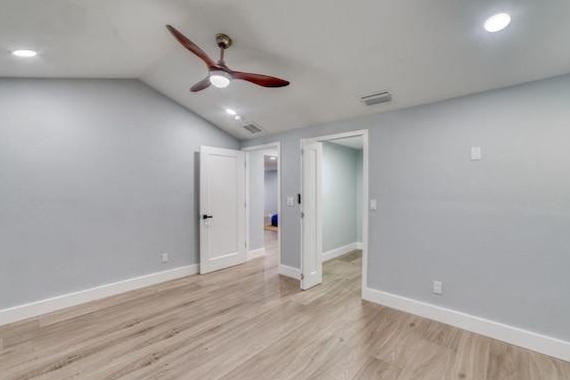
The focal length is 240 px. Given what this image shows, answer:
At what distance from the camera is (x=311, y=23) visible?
2.10m

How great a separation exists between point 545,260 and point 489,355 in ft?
3.19

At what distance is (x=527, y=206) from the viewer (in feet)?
7.25

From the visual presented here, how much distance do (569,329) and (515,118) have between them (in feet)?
6.15

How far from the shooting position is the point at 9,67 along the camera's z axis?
254cm

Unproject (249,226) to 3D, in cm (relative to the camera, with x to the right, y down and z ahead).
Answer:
(-73, 76, 503)

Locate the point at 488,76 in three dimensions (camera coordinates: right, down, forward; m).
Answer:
(1.85, -1.03, 2.26)

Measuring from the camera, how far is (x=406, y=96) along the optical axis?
2723 millimetres

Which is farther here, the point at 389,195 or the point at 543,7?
the point at 389,195

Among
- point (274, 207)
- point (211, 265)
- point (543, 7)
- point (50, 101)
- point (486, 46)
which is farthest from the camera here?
point (274, 207)

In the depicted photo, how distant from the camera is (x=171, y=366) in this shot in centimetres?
196

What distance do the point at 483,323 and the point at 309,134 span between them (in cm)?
305

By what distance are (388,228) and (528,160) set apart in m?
1.42

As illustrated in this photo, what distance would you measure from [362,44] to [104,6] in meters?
2.17

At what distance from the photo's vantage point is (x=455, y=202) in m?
2.57

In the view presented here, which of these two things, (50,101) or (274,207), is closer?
(50,101)

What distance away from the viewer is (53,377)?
185 centimetres

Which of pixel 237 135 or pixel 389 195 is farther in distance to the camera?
pixel 237 135

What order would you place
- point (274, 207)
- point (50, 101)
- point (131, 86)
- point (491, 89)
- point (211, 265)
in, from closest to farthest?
point (491, 89) → point (50, 101) → point (131, 86) → point (211, 265) → point (274, 207)

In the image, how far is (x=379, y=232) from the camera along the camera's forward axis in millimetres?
3081

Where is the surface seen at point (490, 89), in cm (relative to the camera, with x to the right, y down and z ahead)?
(199, -97, 240)

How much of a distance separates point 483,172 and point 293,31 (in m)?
2.27

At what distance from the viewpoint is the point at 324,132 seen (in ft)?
11.9
